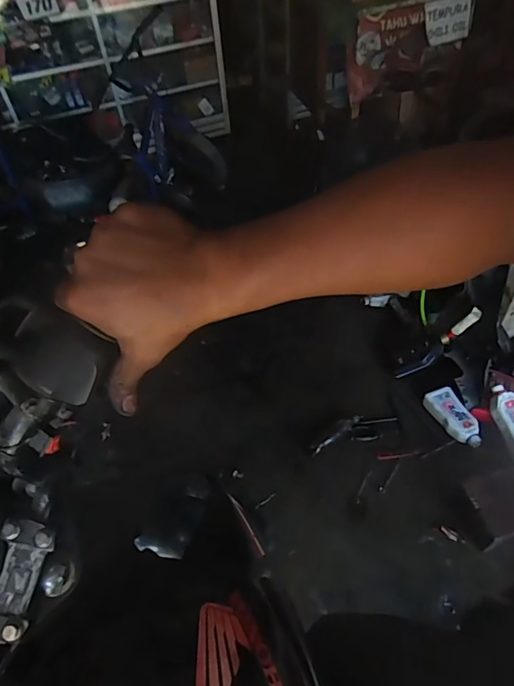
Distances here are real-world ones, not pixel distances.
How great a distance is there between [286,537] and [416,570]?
35.2 cm

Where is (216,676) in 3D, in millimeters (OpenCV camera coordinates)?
(-33, 276, 363)

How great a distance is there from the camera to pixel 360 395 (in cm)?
157.9

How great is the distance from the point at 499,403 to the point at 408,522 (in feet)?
1.536

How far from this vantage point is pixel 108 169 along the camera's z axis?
2.092 metres

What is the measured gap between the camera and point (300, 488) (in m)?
1.318

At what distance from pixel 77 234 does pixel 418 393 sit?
6.504 ft

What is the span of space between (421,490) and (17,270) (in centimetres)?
218.0

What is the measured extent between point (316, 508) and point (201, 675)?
969mm

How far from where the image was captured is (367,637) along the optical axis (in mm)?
503

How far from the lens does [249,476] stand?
4.410 ft

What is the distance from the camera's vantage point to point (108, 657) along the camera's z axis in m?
0.421

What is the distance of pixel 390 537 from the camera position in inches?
48.58

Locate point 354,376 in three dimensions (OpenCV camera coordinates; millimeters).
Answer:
(352, 121, 1586)

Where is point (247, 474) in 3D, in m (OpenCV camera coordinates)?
(-0.030, 0.404, 1.352)

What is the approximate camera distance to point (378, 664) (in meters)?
0.480

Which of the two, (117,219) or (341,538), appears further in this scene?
(341,538)

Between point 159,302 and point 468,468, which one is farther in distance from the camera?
point 468,468

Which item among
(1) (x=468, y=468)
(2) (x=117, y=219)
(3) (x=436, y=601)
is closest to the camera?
(2) (x=117, y=219)

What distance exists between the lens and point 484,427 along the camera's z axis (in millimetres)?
1364

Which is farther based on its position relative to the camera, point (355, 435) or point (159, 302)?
point (355, 435)

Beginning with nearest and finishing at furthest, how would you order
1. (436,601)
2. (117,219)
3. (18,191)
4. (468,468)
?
(117,219) < (436,601) < (468,468) < (18,191)

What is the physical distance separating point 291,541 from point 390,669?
0.759m
